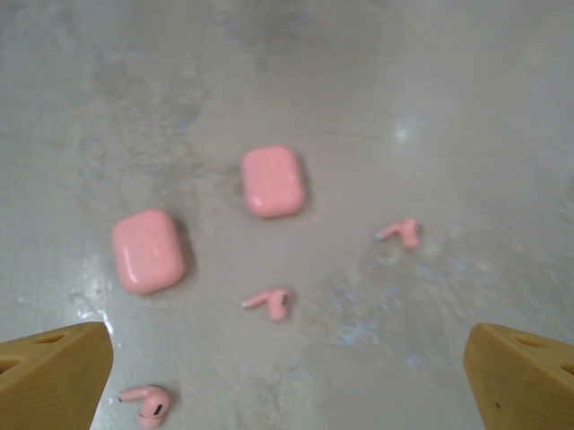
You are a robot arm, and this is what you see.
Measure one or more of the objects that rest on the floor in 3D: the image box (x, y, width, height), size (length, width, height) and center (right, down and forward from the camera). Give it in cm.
1. pink earbud case: [112, 210, 73, 85]; [5.6, 4.4, 1.9]; [-9.9, 2.8, 25.5] cm

